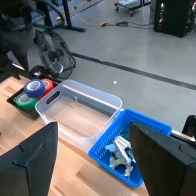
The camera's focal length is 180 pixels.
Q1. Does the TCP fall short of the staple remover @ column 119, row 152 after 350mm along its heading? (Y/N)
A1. N

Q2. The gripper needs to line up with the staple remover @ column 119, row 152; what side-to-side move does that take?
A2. right 72mm

